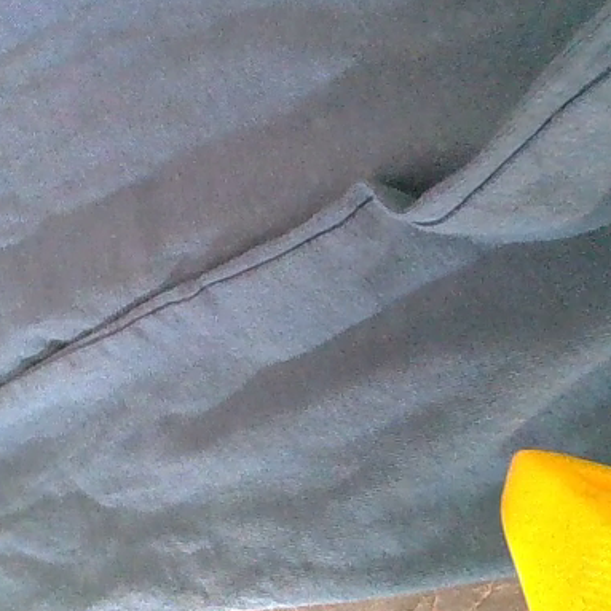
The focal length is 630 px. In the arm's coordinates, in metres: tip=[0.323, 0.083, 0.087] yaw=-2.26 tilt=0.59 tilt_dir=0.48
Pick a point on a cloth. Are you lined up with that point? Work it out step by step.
Cloth: at (257, 203)
Going straight down, the gripper lands at: (389, 336)
Offset right in the picture ≈ -0.036 m
Offset up in the picture ≈ 0.030 m
Picture right, in the arm's axes = (cos(yaw), sin(yaw)) = (cos(-2.26), sin(-2.26)) = (-0.636, -0.772)
Picture up, in the arm's axes = (-sin(yaw), cos(yaw)) = (0.772, -0.636)
Move = offset right * picture right + offset up * picture up = -0.036 * (-0.636, -0.772) + 0.030 * (0.772, -0.636) = (0.046, 0.009) m
Goal = tip + move = (0.323, 0.083) + (0.046, 0.009) = (0.369, 0.092) m
Length of the move = sqrt(0.046^2 + 0.009^2) = 0.047 m
Lined up (within 0.02 m)? 0.047 >= 0.02, so no
